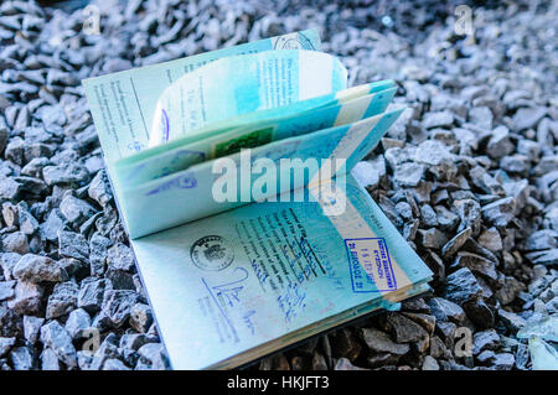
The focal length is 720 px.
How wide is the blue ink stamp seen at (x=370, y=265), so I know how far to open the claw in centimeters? 1.9cm
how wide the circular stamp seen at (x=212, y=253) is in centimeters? 2.1cm
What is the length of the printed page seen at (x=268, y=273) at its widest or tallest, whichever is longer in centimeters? 12.0cm
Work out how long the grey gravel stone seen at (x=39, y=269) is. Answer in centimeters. 2.5cm
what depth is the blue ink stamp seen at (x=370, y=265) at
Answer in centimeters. 33.5cm
